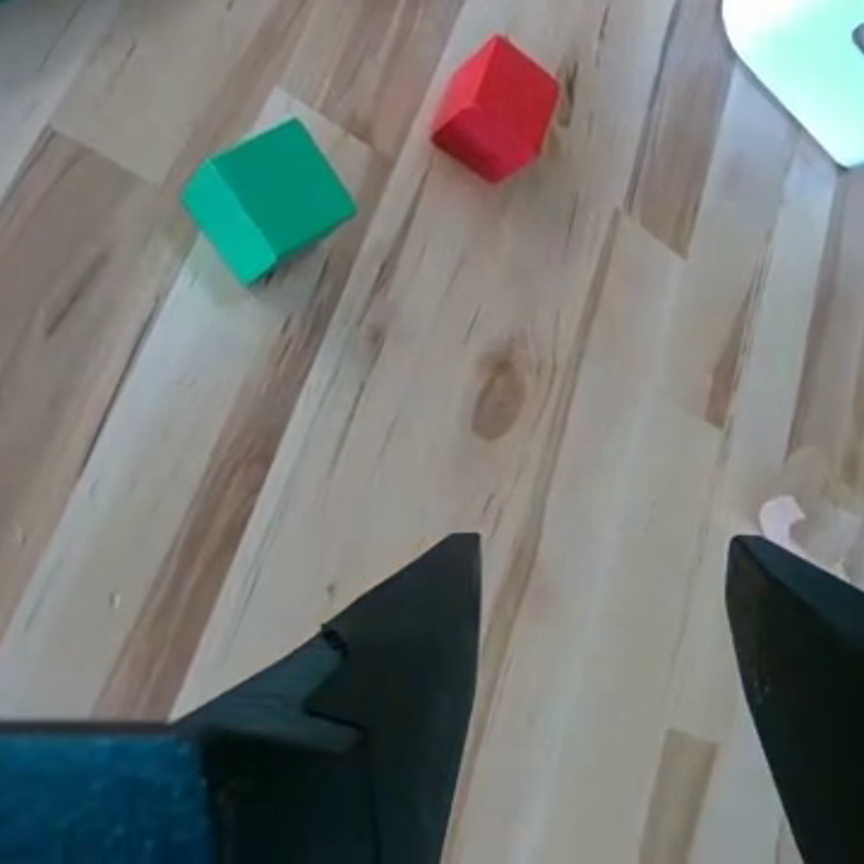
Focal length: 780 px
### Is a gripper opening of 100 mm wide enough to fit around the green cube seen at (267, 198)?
Yes

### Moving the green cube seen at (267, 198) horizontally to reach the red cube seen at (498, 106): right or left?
Right

